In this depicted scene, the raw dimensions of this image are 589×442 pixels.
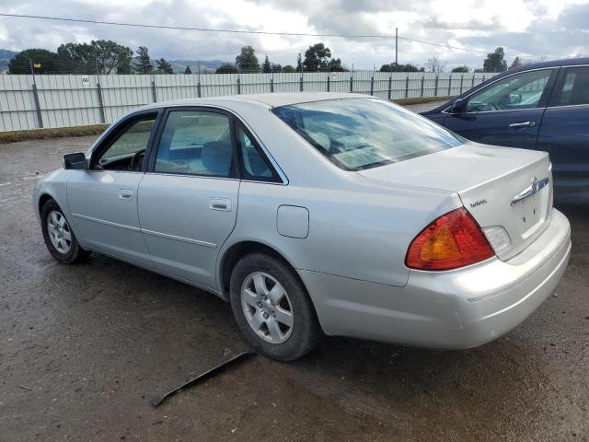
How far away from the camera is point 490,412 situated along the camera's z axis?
8.21 feet

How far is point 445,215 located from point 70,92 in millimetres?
22828

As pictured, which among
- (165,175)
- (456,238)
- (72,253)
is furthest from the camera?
(72,253)

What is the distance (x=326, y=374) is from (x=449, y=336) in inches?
34.2

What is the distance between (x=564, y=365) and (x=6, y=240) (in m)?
5.65

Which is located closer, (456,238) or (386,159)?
(456,238)

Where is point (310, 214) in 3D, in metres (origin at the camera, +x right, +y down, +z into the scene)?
(0.08, -0.04, 2.59)

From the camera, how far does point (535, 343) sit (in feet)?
10.3

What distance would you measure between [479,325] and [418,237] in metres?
0.48

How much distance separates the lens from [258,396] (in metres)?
2.73

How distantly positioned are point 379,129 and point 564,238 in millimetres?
1291

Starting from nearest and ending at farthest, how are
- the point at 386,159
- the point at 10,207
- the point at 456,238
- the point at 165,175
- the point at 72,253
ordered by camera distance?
the point at 456,238
the point at 386,159
the point at 165,175
the point at 72,253
the point at 10,207

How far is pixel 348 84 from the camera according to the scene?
3388cm

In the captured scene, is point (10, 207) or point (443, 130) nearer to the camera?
point (443, 130)

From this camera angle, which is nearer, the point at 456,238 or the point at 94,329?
the point at 456,238

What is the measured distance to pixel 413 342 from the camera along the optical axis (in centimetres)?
243

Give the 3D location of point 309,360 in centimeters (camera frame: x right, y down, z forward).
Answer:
(9, 84, 305)

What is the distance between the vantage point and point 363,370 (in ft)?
9.59

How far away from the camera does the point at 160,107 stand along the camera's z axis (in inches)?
148

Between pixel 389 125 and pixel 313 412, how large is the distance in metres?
1.88

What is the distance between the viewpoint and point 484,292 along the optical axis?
227 cm

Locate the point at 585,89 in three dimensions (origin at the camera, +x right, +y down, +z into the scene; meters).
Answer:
(2.94, -1.33, 5.09)

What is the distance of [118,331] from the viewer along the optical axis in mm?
3529
